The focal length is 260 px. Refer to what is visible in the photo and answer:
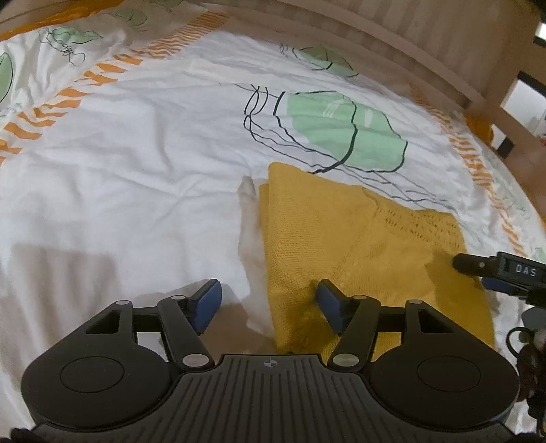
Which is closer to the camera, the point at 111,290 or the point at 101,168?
the point at 111,290

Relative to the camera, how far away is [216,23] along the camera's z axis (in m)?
0.617

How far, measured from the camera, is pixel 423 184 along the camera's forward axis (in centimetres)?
31.7

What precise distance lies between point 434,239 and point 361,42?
1047 millimetres

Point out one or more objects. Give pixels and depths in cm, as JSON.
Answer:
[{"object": "white bedsheet", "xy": [137, 177], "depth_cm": 17.7}]

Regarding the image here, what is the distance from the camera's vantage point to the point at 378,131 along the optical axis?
1.255ft

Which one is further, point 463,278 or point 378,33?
point 378,33

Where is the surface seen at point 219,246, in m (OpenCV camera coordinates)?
(-0.032, 0.012, 0.159)

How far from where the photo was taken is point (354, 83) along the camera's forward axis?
58.2 cm

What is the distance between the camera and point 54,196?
141 mm

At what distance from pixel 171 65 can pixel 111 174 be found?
28.3 centimetres

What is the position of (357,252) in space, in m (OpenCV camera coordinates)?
(0.059, 0.016, 0.164)

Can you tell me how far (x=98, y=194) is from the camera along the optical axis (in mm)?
157

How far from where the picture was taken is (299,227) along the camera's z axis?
0.158 meters

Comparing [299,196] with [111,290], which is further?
[299,196]

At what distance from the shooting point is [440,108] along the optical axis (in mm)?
742

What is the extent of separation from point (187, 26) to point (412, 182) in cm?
74.2

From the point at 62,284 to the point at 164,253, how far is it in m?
0.069
